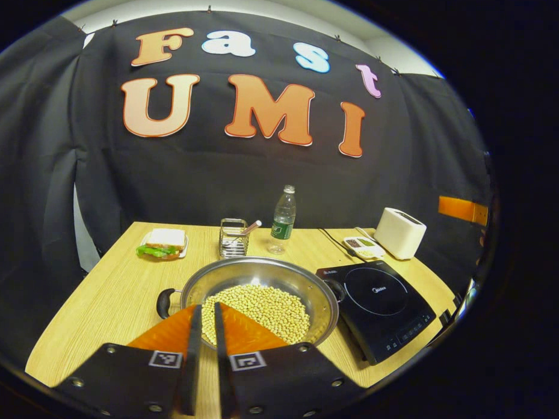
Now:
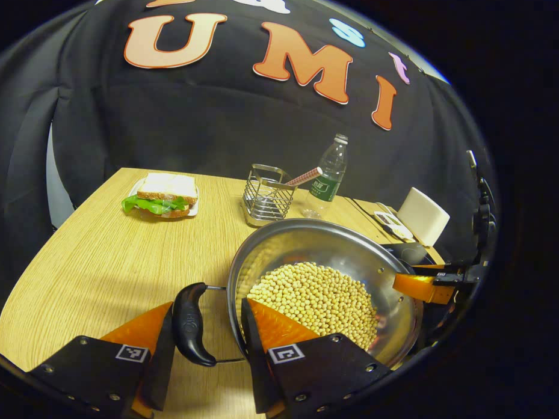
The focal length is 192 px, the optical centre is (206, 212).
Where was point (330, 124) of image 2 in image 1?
[296, 167]
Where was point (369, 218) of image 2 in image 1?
[336, 245]
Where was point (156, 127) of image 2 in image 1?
[157, 187]
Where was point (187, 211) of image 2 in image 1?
[178, 255]
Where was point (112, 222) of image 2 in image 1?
[130, 263]
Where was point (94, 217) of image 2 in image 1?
[117, 260]
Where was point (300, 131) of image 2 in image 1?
[270, 179]
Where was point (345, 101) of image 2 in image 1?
[308, 142]
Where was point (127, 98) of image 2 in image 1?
[132, 164]
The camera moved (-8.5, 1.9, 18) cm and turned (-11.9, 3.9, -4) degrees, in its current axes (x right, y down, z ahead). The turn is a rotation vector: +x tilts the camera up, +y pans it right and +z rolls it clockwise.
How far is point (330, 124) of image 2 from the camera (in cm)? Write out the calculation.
In image 1: (296, 167)
Lens distortion: too large to triangulate
Estimated depth ≈ 49.6 cm
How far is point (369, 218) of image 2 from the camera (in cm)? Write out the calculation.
In image 1: (336, 245)
Lens distortion: too large to triangulate
Estimated depth ≈ 45.9 cm
